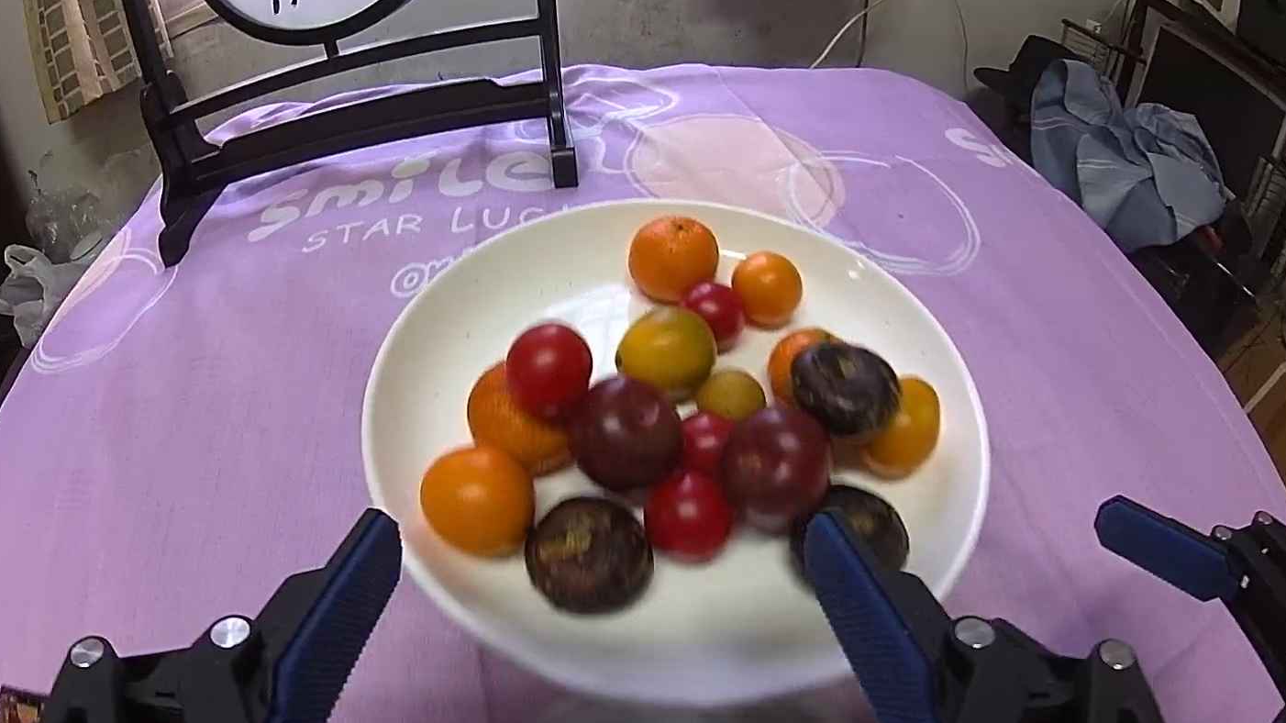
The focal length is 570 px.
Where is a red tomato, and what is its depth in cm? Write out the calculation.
Location: (689, 515)
Edge pixels: (645, 505), (731, 527)
Apparent span = sqrt((731 - 645)^2 + (527 - 505)^2) = 89 px
True span ≈ 3.0 cm
Distance from the camera = focal length * true span / apparent span = 570 * 3.0 / 89 = 19.2 cm
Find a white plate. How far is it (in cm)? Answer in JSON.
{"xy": [729, 630], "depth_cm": 17.2}
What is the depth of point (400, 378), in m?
0.226
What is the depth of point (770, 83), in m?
0.485
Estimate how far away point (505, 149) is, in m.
0.423
